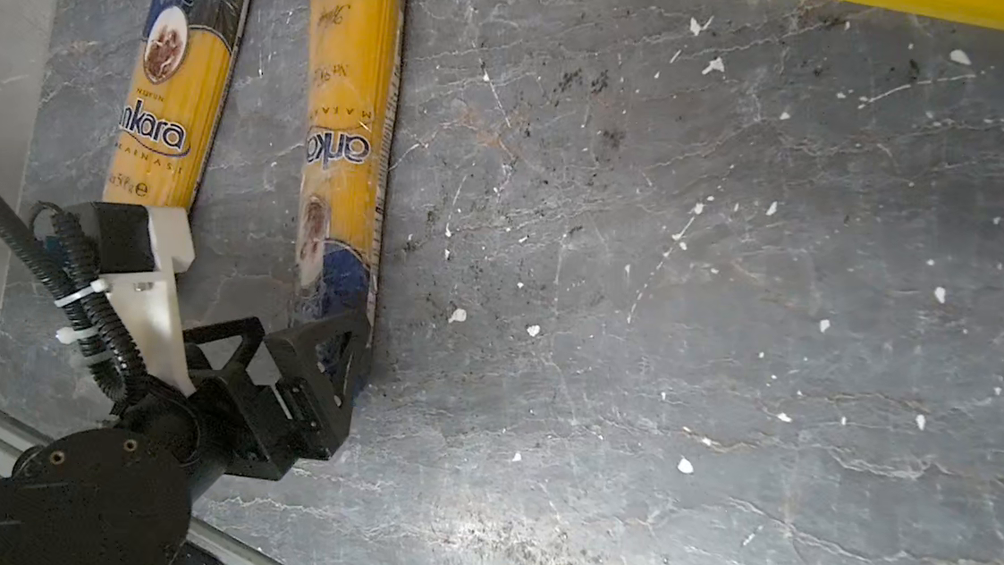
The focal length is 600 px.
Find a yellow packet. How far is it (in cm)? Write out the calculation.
Pixel: (167, 123)
Edges: (141, 46), (231, 71)
Span in pixels = sqrt((231 - 141)^2 + (71 - 46)^2) = 93 px
Real span: about 6.9 cm
Distance = focal length * real span / span in pixels = 600 * 6.9 / 93 = 44.5 cm
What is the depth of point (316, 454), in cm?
32.9
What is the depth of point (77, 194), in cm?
53.2
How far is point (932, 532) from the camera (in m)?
0.280
